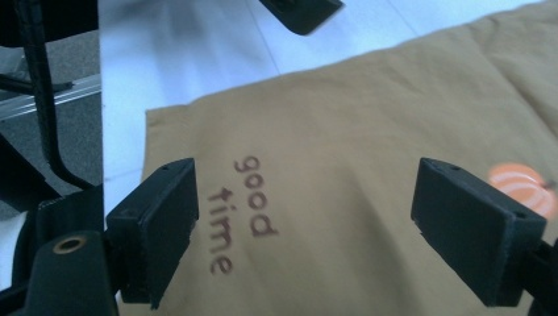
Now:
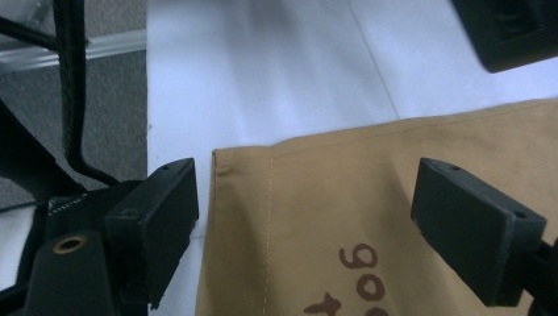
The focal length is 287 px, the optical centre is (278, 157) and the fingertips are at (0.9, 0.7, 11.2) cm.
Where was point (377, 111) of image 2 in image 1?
[263, 71]
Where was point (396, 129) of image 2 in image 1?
[277, 82]
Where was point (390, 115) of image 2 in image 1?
[273, 72]
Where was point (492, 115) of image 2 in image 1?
[341, 64]
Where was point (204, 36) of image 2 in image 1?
[141, 44]
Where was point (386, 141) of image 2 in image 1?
[269, 90]
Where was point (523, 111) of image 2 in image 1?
[360, 58]
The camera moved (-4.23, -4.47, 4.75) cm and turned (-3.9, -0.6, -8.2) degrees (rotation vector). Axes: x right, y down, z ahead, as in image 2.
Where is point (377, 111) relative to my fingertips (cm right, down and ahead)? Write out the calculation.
In image 1: (263, 71)
Lens distortion: small
Without the rotation = (263, 71) rotated by (3.9, 0.6, 8.2) degrees = (280, 48)
Parallax in x = 280 − 377 = -97 px
Pixels from centre = 280 − 278 = 2 px
Depth = (focal length × move right − pixels from centre × move ahead) / parallax = (287 × (-4.23) − 2 × 4.75) / (-97) = (-1214.01 − 9.5) / (-97) = -1223.51 / (-97) = 12.6 cm
Right of the camera = (x − centre x) × depth / focal length = (377 − 278) × 12.6 / 287 = 4.3 cm
Down from the camera = (y − centre y) × depth / focal length = (111 − 157) × 12.6 / 287 = -2.0 cm
From the fingertips = (right, down, depth) − fingertips = (4.3, -2.0, 12.6) − (0.9, 0.7, 11.2) = (3.4, -2.7, 1.4) cm
Is that point where the fingertips would close? no
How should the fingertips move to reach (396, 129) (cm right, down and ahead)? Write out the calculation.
In image 1: (277, 82)
Lens distortion: small
Without the rotation = (277, 82) rotated by (3.9, 0.6, 8.2) degrees = (292, 62)
Parallax in x = 292 − 396 = -104 px
Pixels from centre = 292 − 278 = 14 px
Depth = (focal length × move right − pixels from centre × move ahead) / parallax = (287 × (-4.23) − 14 × 4.75) / (-104) = (-1214.01 − 66.5) / (-104) = -1280.51 / (-104) = 12.3 cm
Right of the camera = (x − centre x) × depth / focal length = (396 − 278) × 12.3 / 287 = 5.1 cm
Down from the camera = (y − centre y) × depth / focal length = (129 − 157) × 12.3 / 287 = -1.2 cm
From the fingertips = (right, down, depth) − fingertips = (5.1, -1.2, 12.3) − (0.9, 0.7, 11.2) = (4.2, -1.9, 1.1) cm
Is that point where the fingertips would close? no
